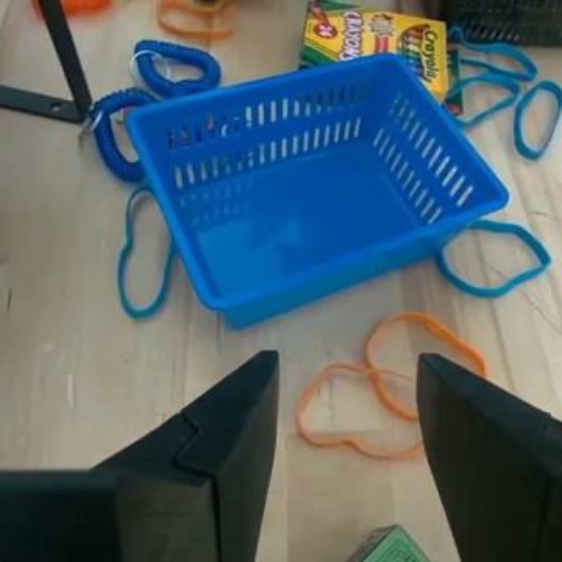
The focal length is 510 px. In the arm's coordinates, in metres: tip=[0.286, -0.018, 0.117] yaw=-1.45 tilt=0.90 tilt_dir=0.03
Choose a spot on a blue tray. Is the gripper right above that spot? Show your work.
Blue tray: pixel (306, 186)
Where the gripper would land: (300, 477)
Error right in the picture ≈ 0.002 m
Error up in the picture ≈ 0.161 m
Picture right, in the arm's axes = (cos(yaw), sin(yaw)) = (cos(-1.45), sin(-1.45)) = (0.121, -0.993)
Picture up, in the arm's axes = (-sin(yaw), cos(yaw)) = (0.993, 0.121)
Move = error right · picture right + error up · picture up = 0.002 · (0.121, -0.993) + 0.161 · (0.993, 0.121) = (0.160, 0.017) m
Target = tip + move = (0.286, -0.018) + (0.160, 0.017) = (0.446, -0.001) m
Length of the move = √(0.160² + 0.017²) = 0.161 m
Lined up (within 0.02 m)? 0.161 ≥ 0.02, so no
